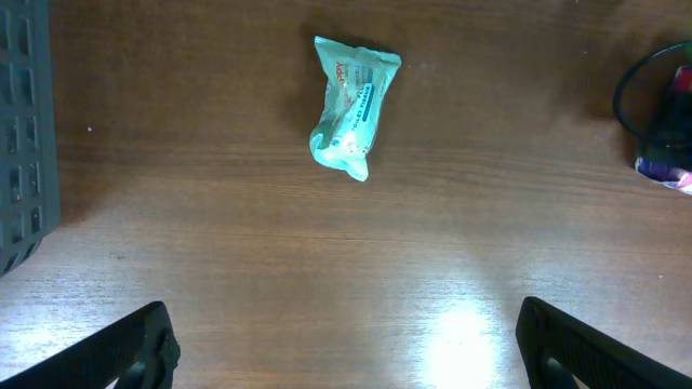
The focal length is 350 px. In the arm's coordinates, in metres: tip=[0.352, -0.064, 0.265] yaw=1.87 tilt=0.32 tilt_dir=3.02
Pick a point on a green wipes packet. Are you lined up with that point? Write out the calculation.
Green wipes packet: pixel (361, 68)
Spot straight below the gripper: (310, 185)
Offset right in the picture ~ 0.046 m
Offset up in the picture ~ 0.110 m
Picture right, in the arm's axes = (cos(yaw), sin(yaw)) = (cos(1.87), sin(1.87)) = (-0.295, 0.956)
Picture up, in the arm's axes = (-sin(yaw), cos(yaw)) = (-0.956, -0.295)
Move = offset right * picture right + offset up * picture up = 0.046 * (-0.295, 0.956) + 0.110 * (-0.956, -0.295) = (-0.119, 0.012) m
Target = tip + move = (0.352, -0.064) + (-0.119, 0.012) = (0.233, -0.052) m
Length of the move = sqrt((-0.119)**2 + 0.012**2) = 0.120 m
Lined up (within 0.02 m)? 0.120 >= 0.02, so no
